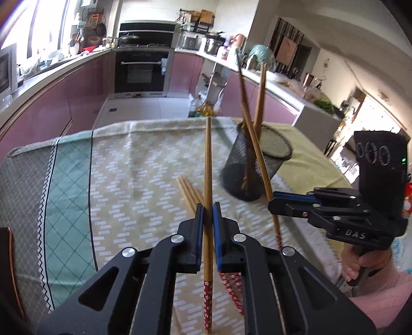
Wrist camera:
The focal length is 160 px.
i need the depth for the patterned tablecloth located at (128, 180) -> 20.5 cm
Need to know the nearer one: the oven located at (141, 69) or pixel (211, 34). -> pixel (211, 34)
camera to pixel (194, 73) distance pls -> 205.1 cm
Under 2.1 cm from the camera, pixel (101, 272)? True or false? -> false
